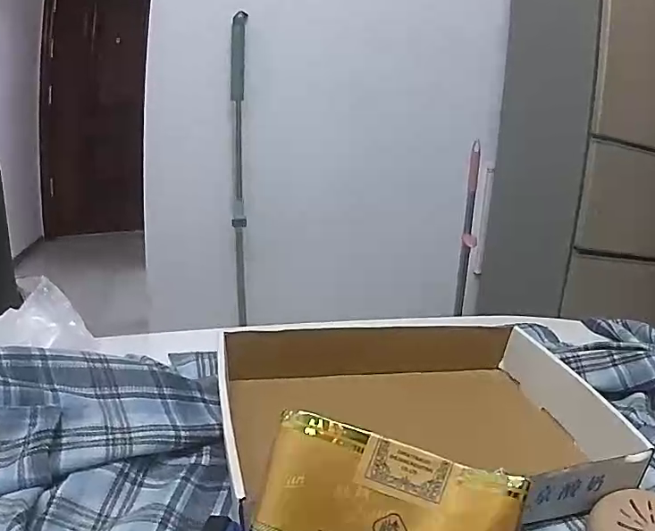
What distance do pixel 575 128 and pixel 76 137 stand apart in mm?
3568

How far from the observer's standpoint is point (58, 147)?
368.2 centimetres

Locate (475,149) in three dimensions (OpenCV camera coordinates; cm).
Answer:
(32.3, -26.9, 118.3)

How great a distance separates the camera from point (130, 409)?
1.050 ft

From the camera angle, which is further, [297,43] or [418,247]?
[418,247]

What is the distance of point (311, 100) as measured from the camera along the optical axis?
1.397 meters

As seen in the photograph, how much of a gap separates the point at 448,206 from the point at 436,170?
11.0 centimetres

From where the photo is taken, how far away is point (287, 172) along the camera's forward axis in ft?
4.717

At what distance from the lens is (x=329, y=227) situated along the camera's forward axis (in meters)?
1.495

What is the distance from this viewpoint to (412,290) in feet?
5.195

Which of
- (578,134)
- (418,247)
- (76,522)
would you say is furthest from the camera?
(418,247)

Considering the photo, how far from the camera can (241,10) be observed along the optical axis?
130.5 cm

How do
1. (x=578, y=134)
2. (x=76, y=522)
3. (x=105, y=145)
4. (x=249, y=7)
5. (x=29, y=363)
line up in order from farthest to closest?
(x=105, y=145) > (x=249, y=7) > (x=578, y=134) > (x=29, y=363) > (x=76, y=522)

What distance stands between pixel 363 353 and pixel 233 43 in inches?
44.82

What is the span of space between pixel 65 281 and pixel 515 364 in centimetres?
306.3

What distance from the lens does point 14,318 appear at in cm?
35.9

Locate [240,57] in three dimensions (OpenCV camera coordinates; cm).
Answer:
(-22.1, -53.8, 132.3)

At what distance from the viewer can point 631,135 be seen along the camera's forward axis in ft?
3.343

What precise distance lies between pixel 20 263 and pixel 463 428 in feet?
11.925

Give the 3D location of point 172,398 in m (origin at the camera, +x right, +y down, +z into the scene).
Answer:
(-0.103, 0.085, 0.345)

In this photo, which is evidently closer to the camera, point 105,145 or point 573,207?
point 573,207

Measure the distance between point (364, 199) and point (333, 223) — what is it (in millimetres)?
105

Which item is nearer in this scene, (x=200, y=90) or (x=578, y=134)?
(x=578, y=134)
